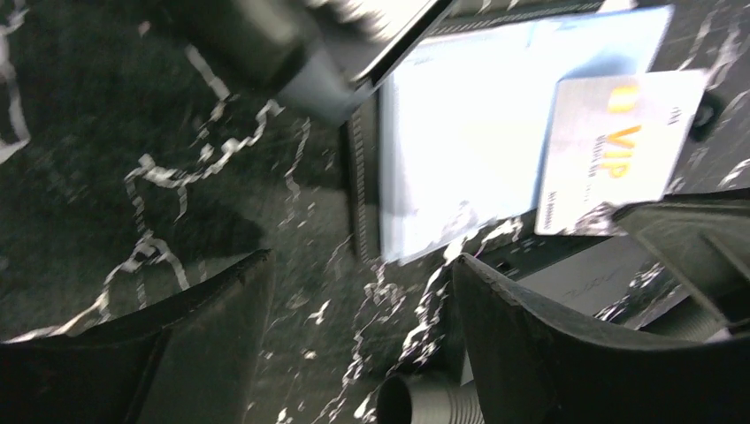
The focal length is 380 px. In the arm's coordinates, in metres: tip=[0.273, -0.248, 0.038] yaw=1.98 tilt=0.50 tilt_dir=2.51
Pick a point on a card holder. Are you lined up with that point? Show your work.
Card holder: pixel (360, 132)
Going straight down, the gripper lands at: (338, 225)
Offset right in the image ≈ 0.010 m
Offset up in the image ≈ 0.043 m
Image right, in the arm's axes = (cos(yaw), sin(yaw)) = (cos(1.98), sin(1.98)) = (-0.398, 0.917)
Image up, in the arm's axes = (-sin(yaw), cos(yaw)) = (-0.917, -0.398)
Move = offset right × image right + offset up × image up = 0.010 × (-0.398, 0.917) + 0.043 × (-0.917, -0.398) = (-0.043, -0.008) m
Goal = tip + move = (0.273, -0.248) + (-0.043, -0.008) = (0.230, -0.256) m
Length of the move = √((-0.043)² + (-0.008)²) = 0.044 m
Lined up (within 0.02 m)? 0.044 ≥ 0.02, so no
